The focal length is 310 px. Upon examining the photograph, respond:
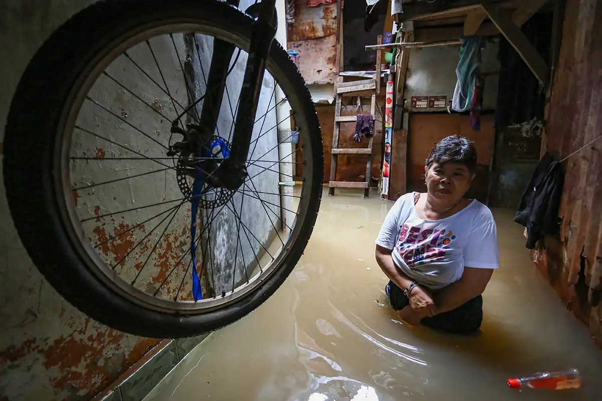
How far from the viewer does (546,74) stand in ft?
6.76

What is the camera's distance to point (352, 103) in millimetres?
4902

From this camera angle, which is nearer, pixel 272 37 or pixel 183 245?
pixel 272 37

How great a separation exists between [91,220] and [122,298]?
306 millimetres

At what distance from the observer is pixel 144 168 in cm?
93

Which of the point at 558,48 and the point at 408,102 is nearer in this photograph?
the point at 558,48

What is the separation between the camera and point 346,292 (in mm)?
1633

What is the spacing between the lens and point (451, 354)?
1.17 metres

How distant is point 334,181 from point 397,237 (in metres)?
3.11

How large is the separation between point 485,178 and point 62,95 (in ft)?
13.2

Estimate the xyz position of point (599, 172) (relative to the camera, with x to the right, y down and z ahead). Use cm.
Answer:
(114, -11, 118)

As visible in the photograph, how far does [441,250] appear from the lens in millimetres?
1219

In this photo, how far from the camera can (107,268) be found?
0.58 meters

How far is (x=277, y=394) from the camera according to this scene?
969mm

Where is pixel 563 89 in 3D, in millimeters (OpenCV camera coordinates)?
(1438, -609, 1688)

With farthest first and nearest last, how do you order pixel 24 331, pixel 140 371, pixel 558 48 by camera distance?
pixel 558 48 → pixel 140 371 → pixel 24 331

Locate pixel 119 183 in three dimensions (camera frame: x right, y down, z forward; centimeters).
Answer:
(-50, -5, 85)

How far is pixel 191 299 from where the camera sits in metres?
1.15

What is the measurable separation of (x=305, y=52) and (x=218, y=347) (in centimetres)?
497

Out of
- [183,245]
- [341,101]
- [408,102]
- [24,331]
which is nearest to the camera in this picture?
[24,331]

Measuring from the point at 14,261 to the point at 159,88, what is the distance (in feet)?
1.97

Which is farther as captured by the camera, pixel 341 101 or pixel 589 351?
pixel 341 101

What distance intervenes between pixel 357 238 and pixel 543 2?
2107mm
